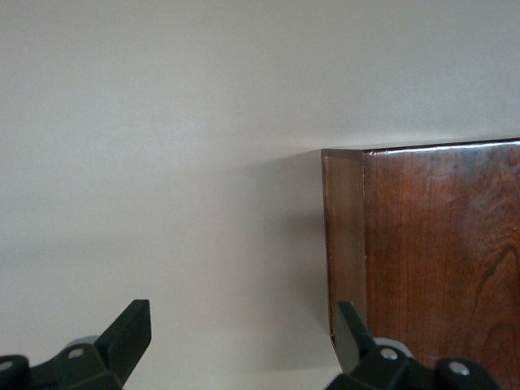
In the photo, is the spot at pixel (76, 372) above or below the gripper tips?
The spot at pixel (76, 372) appears below the gripper tips in the photo.
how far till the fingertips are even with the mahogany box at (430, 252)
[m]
Estimated 0.175 meters.
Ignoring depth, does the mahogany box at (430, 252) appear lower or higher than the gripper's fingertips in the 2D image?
The mahogany box at (430, 252) is higher in the 2D image.
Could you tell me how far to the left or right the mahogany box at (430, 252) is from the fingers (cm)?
My estimate is 19.2 centimeters to the right.
